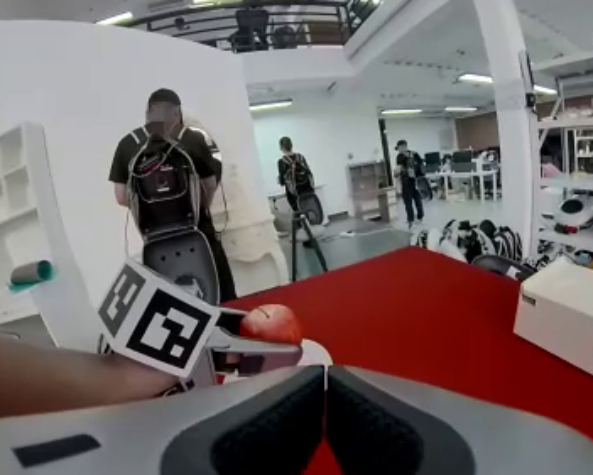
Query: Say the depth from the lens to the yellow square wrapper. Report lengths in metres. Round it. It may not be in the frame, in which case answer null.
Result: null
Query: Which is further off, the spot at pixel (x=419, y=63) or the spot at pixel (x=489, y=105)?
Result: Looks like the spot at pixel (x=489, y=105).
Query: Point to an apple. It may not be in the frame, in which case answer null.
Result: (x=271, y=320)
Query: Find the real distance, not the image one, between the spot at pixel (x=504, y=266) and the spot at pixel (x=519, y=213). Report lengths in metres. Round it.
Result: 0.6 m or so.
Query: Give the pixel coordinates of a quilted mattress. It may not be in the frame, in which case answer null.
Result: null
